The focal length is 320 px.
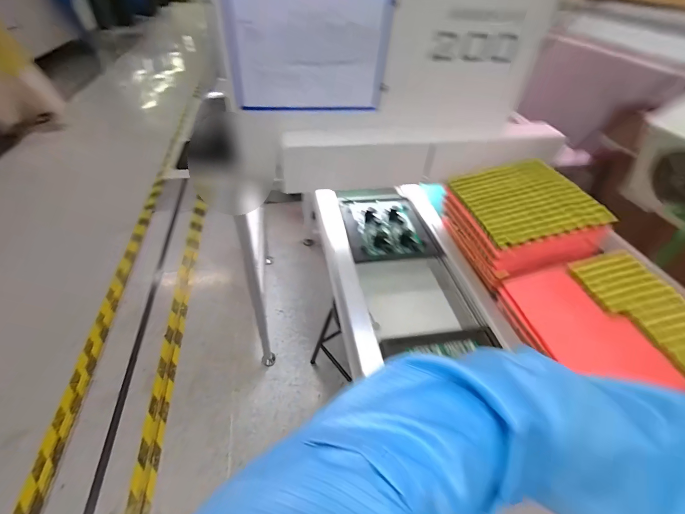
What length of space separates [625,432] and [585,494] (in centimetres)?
6.9

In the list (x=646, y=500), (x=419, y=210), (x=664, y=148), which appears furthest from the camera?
(x=419, y=210)

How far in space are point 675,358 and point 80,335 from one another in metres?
1.866

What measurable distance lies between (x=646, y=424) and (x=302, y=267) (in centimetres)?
157.4

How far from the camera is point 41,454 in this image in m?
1.092

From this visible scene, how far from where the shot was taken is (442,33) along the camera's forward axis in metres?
0.694

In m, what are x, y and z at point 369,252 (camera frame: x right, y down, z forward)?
(0.067, -0.012, 0.815)

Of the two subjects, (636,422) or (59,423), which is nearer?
(636,422)

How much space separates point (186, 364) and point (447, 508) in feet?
4.721

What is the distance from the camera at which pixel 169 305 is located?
61.77 inches

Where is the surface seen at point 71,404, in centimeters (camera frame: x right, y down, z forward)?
(-102.5, 55.7, 118.6)

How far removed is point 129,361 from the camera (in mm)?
1357

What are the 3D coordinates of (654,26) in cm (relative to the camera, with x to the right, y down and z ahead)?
(50.5, -37.3, 53.6)

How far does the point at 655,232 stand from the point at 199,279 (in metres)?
1.760

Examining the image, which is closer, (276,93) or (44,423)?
(276,93)

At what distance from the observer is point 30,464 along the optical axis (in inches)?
39.61

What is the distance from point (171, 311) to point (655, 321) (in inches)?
66.81

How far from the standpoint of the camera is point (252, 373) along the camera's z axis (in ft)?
4.405

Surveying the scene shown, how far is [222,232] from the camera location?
181.5 centimetres

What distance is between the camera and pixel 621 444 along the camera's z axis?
0.912ft

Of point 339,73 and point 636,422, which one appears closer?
point 636,422

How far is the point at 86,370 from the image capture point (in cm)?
133.4

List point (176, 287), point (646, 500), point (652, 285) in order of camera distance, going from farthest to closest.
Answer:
point (176, 287) → point (652, 285) → point (646, 500)
